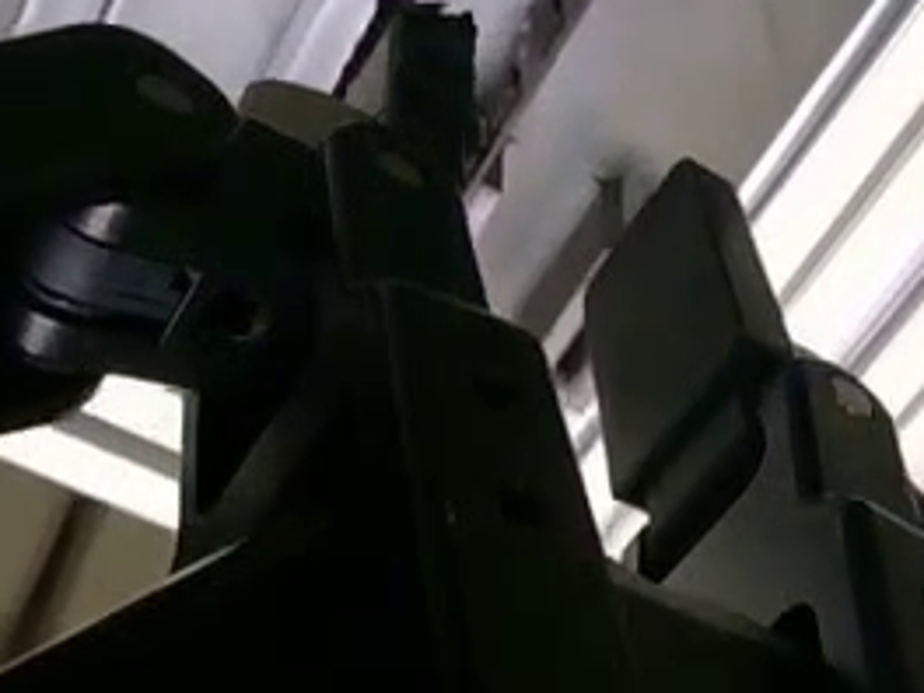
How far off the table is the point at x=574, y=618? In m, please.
0.182

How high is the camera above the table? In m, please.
0.237

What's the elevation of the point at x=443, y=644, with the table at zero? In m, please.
0.187

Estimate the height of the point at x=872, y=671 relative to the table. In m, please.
0.178

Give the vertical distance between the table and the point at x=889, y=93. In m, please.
0.000

